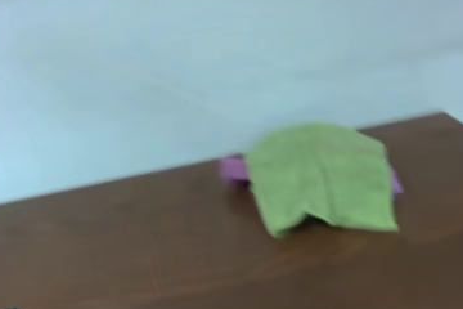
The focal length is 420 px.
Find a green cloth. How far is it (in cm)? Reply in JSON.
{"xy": [317, 165], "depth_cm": 66.3}
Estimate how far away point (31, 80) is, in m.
0.73
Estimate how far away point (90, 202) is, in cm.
78.1
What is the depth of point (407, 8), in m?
0.77
